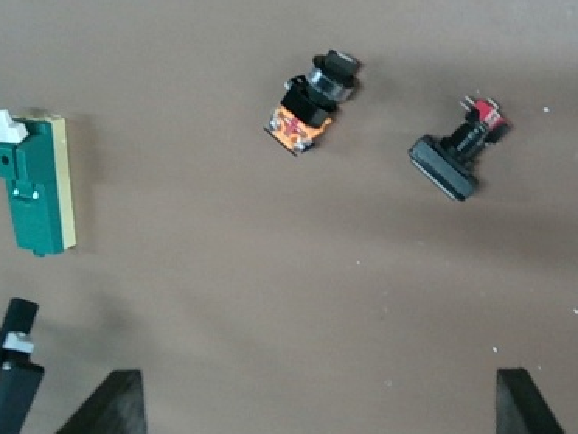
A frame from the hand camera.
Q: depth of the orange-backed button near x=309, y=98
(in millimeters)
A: 420 mm
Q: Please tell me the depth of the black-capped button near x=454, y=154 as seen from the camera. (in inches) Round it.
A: 15 in
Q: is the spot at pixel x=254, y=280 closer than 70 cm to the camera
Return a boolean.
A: true
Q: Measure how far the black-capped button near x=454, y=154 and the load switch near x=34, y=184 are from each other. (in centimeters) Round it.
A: 36 cm
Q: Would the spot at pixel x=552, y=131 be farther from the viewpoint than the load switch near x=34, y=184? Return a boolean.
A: false
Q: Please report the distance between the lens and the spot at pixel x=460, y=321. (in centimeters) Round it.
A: 45 cm
